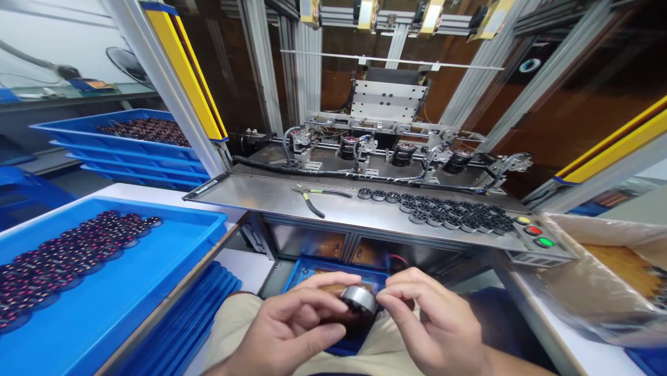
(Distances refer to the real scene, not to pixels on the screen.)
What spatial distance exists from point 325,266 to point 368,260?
35.0cm

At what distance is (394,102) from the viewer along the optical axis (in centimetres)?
66.7

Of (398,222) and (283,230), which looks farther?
(283,230)

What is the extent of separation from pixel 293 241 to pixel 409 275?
1.03 metres

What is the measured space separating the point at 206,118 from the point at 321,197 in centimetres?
34.3

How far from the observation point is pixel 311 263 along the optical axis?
104.5 cm

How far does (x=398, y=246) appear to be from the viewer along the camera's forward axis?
1.07 m

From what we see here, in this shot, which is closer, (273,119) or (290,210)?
(290,210)

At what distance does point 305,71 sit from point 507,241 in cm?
129.1

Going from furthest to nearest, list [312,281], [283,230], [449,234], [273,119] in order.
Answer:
[283,230] → [273,119] → [449,234] → [312,281]

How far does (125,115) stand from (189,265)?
998 millimetres

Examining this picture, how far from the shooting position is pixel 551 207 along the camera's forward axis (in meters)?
0.43

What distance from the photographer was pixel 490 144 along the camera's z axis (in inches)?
29.54

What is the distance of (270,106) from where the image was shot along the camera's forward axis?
2.586 ft

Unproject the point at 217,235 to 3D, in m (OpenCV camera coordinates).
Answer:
(-0.289, 0.158, 0.455)

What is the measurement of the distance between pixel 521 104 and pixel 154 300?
1258 mm

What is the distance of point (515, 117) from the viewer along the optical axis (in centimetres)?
67.4

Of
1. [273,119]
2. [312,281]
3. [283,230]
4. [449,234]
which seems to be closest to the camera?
[312,281]

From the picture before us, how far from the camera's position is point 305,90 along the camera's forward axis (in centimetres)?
106.8

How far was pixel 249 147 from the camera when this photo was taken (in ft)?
2.28

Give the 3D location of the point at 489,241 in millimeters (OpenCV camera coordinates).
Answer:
(348, 157, 385)

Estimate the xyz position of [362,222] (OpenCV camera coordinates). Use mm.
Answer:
(63, 99, 383)
